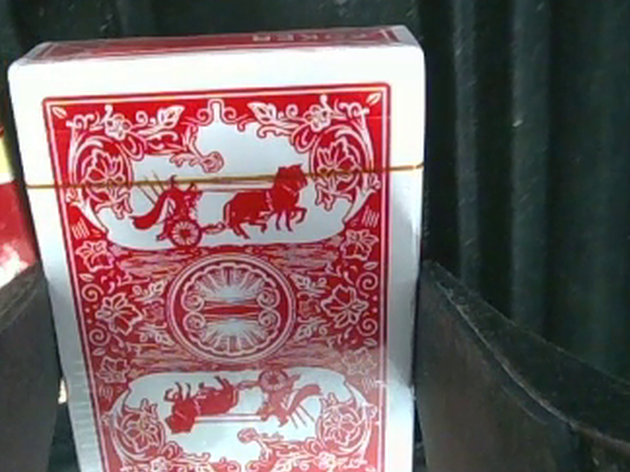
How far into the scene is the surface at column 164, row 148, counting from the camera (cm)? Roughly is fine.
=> roughly 12 centimeters
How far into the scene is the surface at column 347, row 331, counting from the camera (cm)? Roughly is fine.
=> roughly 14 centimeters
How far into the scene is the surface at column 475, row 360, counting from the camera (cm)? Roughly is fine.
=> roughly 10 centimeters
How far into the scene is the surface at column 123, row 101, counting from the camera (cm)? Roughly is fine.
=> roughly 12 centimeters
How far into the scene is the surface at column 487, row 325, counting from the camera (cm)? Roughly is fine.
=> roughly 11 centimeters
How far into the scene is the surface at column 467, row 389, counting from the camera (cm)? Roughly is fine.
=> roughly 10 centimeters
